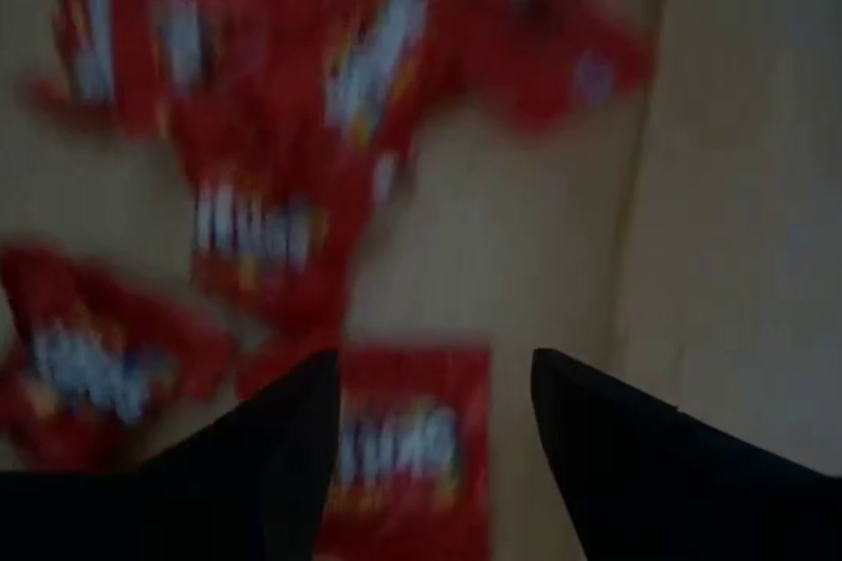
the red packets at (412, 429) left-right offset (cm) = 0.5 left
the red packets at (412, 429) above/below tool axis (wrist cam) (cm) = 3.5 down
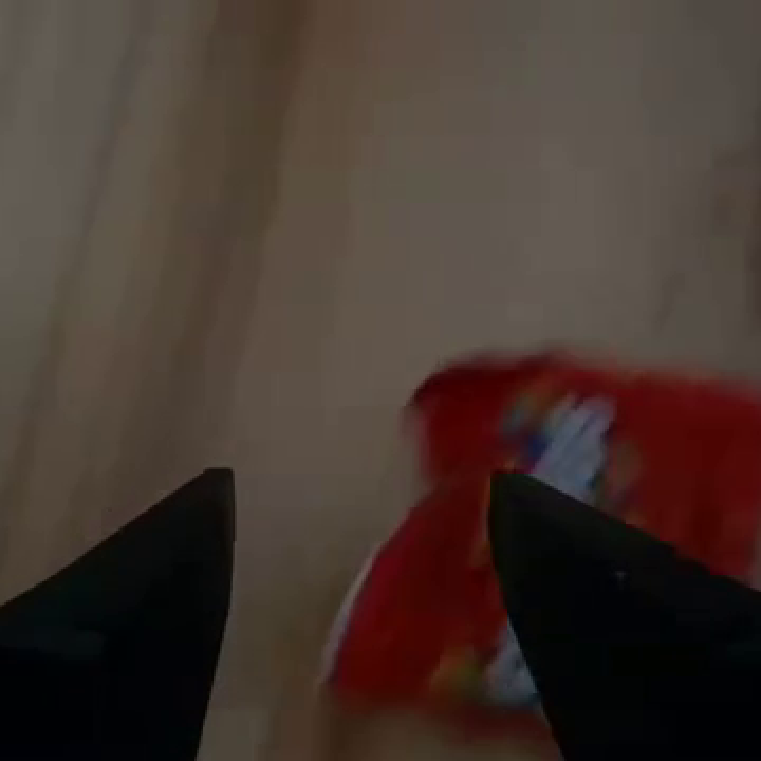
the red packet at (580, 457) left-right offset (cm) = 4.1 right
